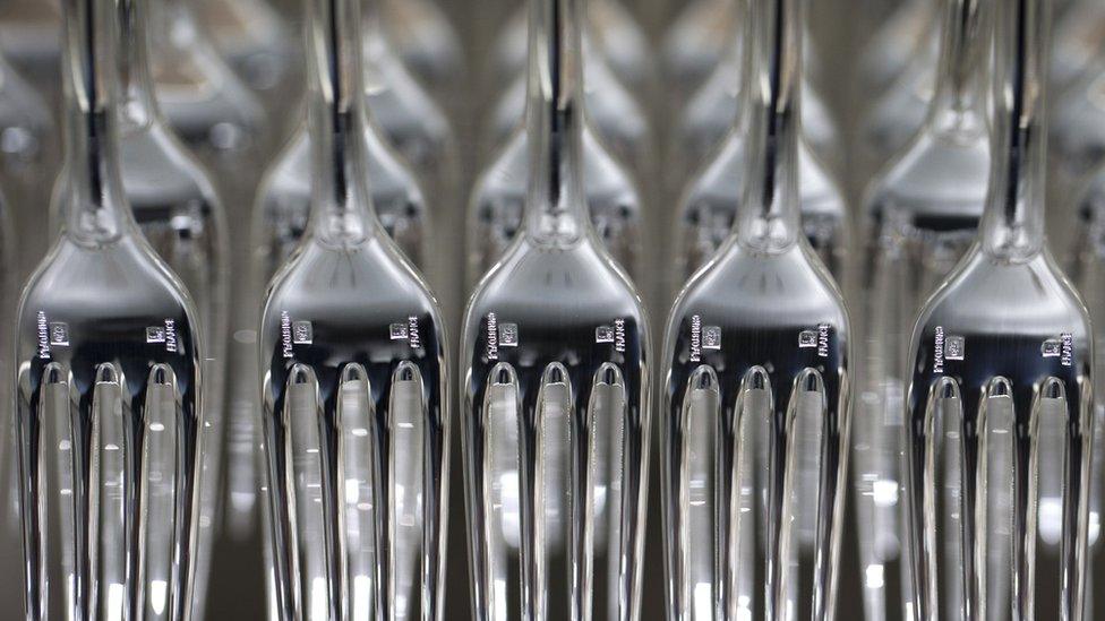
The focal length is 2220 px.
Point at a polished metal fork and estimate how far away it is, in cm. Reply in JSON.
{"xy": [512, 198], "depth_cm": 33.3}
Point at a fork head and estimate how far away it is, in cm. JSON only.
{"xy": [557, 431], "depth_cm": 30.9}
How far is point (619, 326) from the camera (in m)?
0.286
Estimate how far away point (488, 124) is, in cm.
34.8
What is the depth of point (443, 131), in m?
0.346
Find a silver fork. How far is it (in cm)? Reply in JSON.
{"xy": [296, 201], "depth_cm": 33.1}
